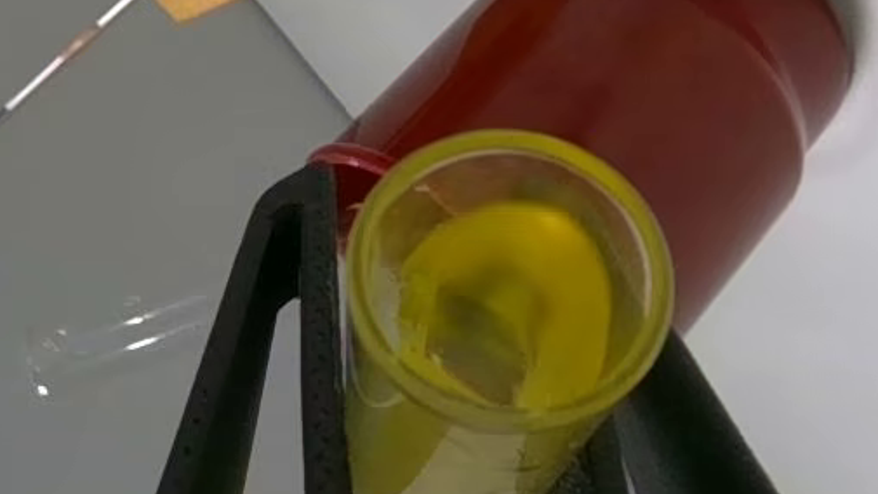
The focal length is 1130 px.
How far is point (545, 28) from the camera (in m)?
0.216
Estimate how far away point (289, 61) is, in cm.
44.4
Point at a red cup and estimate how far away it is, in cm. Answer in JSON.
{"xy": [651, 47], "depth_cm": 21.0}
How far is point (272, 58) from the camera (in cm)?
44.1
